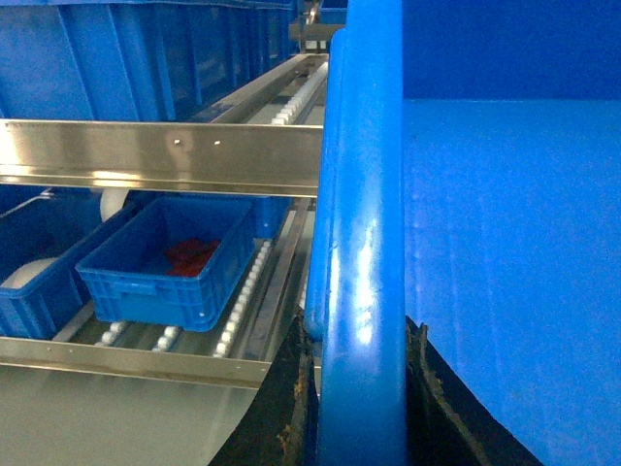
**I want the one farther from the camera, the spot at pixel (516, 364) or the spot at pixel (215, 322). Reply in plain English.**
Looks like the spot at pixel (215, 322).

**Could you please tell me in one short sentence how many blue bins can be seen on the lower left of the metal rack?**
There are two blue bins there.

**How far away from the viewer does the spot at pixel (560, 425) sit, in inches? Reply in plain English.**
8.1 in or so.

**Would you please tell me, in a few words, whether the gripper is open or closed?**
Partly open, around a blue edge

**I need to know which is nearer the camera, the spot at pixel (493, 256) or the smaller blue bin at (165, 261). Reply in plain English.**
Should be the spot at pixel (493, 256).

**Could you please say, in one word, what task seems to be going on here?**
Grasping

